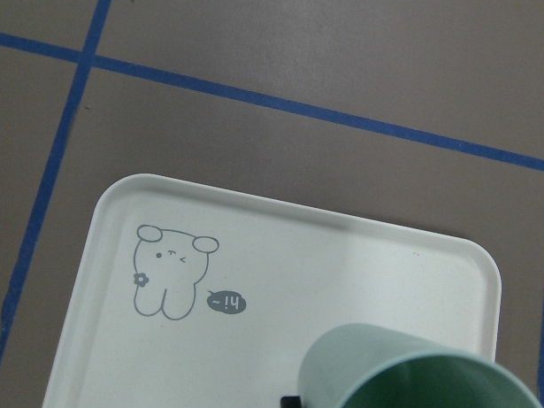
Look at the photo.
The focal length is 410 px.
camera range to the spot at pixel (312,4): 339 millimeters.
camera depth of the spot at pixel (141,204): 296 millimeters.
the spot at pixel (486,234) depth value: 330 millimeters.
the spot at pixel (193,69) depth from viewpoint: 319 millimeters.
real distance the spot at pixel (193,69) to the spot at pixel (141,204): 114 millimeters.
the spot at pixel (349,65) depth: 335 millimeters.
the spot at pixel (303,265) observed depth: 306 millimeters.
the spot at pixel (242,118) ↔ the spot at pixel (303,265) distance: 123 millimeters.
